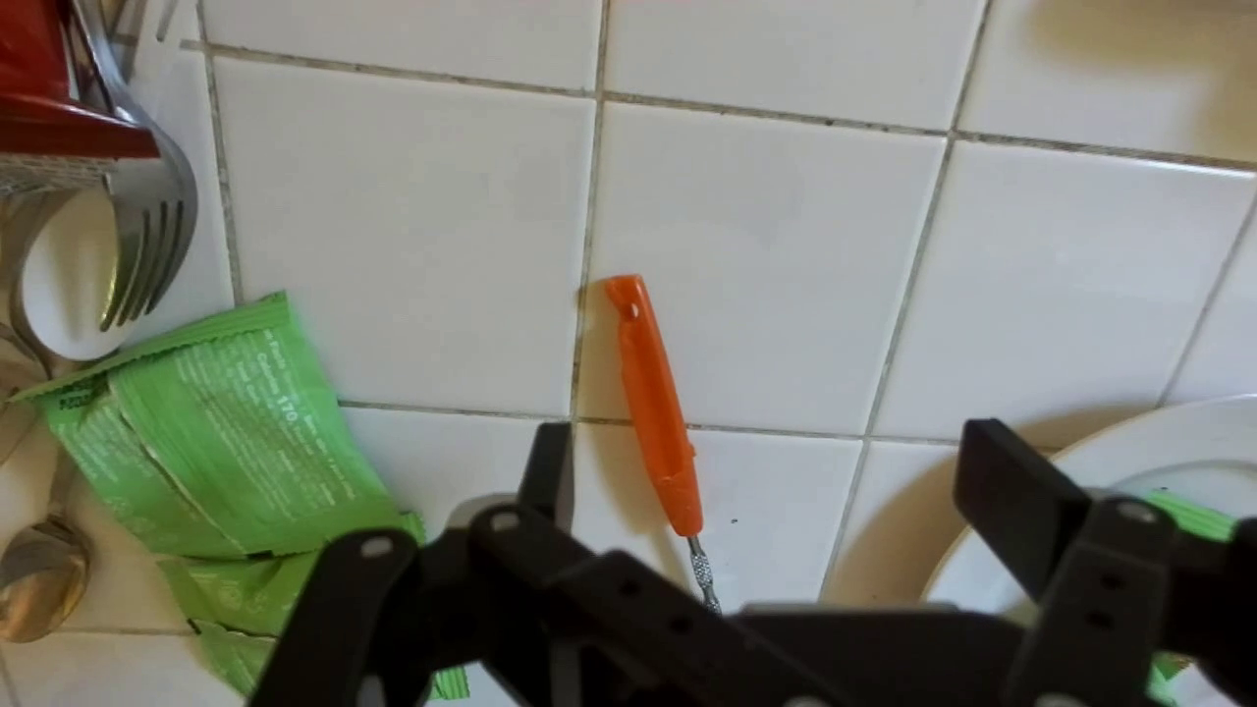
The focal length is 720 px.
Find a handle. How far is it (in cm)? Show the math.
Position in the image: (657, 412)
Edge pixels: (631, 413), (679, 399)
Span in the image = √((679 - 631)² + (413 - 399)²) = 50 px
True span ≈ 1.8 cm
Depth = focal length · true span / span in the image = 720 · 1.8 / 50 = 25.9 cm
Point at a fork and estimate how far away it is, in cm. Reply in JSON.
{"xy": [152, 221], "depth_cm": 21.3}
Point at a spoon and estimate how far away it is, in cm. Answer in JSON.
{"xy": [44, 579], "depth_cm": 27.4}
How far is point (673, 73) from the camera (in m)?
0.219
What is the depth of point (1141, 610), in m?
0.087
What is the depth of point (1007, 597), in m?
0.298
